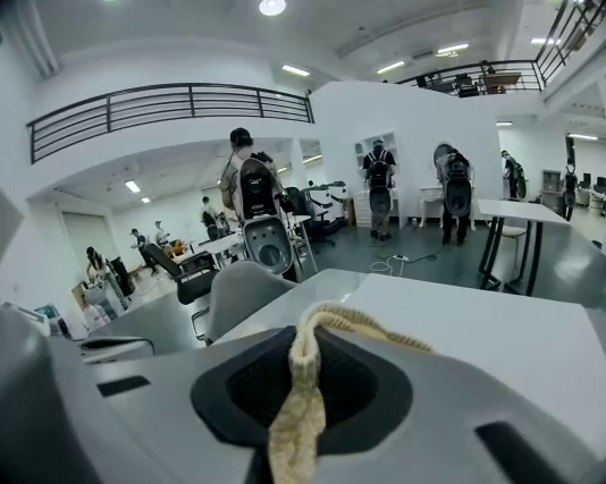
how far away is pixel (x=398, y=179) from the camera in this shot
3.15 m
Find the depth of pixel (x=364, y=137).
3.31 m
What is the distance between pixel (x=423, y=146) and pixel (x=346, y=219), measured point to point?
2.25 m
Would pixel (x=423, y=146) be farther from the viewpoint than pixel (x=356, y=175)?
No
Taking pixel (x=171, y=349) as the reference, how far behind it is pixel (x=461, y=220) in depth?
0.50 m
need distance pixel (x=398, y=179) to pixel (x=364, y=137)
1.19 m
How far away does pixel (x=346, y=219) sit from the point where this was shot?
3.96 m
